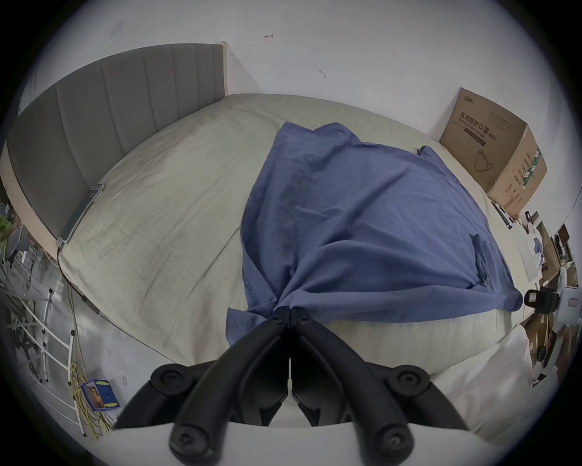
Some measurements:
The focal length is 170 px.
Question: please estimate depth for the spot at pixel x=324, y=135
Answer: About 36.2 centimetres.

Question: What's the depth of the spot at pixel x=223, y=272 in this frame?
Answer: About 16.7 centimetres.

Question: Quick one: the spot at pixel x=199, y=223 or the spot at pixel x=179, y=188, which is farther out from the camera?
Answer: The spot at pixel x=179, y=188.

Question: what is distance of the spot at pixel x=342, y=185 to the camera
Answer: About 26.8 centimetres.

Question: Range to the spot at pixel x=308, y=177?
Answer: About 26.3 centimetres.

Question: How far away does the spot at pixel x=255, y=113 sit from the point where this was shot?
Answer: About 49.4 centimetres.

